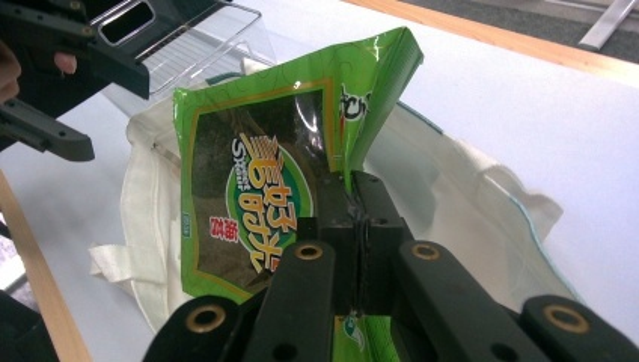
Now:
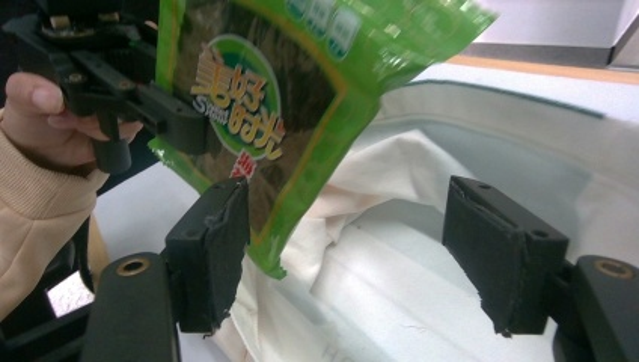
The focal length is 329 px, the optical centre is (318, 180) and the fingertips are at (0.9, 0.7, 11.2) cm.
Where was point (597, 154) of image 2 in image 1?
[442, 159]
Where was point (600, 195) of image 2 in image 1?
[445, 187]
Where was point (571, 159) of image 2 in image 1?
[428, 157]
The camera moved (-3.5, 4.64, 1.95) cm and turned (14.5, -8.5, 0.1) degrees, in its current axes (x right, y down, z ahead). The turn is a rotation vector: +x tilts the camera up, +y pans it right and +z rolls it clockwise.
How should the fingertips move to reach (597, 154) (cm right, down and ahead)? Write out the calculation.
Match in image 1: (442, 159)
Lens distortion: small
With the camera's turn undone = (442, 159) rotated by (-14.5, 8.5, -0.1) degrees = (504, 244)
Disparity in x = 504 - 597 = -93 px
Pixels from centre = 504 - 318 = 186 px
Depth = (focal length · move right - pixels from centre · move ahead) / disparity = (329 · (-3.5) - 186 · 1.95) / (-93) = (-1151.5 - 362.7) / (-93) = -1514.2 / (-93) = 16.3 cm
Right of the camera ≈ 14.0 cm
Down from the camera ≈ -1.3 cm
Offset = (right, down, depth) - fingertips = (14.0, -1.3, 16.3) - (0.9, 0.7, 11.2) = (13.1, -2.0, 5.1) cm
Between the fingers? no
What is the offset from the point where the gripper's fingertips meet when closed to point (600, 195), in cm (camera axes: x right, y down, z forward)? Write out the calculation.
Match in image 1: (445, 187)
Lens distortion: small
With the camera's turn undone = (445, 187) rotated by (-14.5, 8.5, -0.1) degrees = (512, 276)
Disparity in x = 512 - 600 = -88 px
Pixels from centre = 512 - 318 = 194 px
Depth = (focal length · move right - pixels from centre · move ahead) / disparity = (329 · (-3.5) - 194 · 1.95) / (-88) = (-1151.5 - 378.3) / (-88) = -1529.8 / (-88) = 17.4 cm
Right of the camera ≈ 15.1 cm
Down from the camera ≈ 0.8 cm
Offset = (right, down, depth) - fingertips = (15.1, 0.8, 17.4) - (0.9, 0.7, 11.2) = (14.2, 0.1, 6.2) cm
Between the fingers? no
